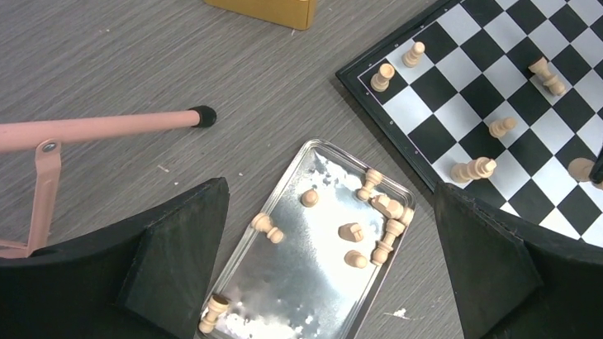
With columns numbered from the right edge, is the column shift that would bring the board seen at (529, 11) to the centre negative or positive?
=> Positive
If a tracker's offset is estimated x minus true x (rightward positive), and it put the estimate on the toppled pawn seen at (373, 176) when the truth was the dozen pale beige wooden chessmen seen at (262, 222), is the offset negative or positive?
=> Positive
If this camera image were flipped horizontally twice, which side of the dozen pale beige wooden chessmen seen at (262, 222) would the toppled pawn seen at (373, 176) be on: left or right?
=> Right
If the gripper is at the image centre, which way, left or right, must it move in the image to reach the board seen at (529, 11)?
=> Right
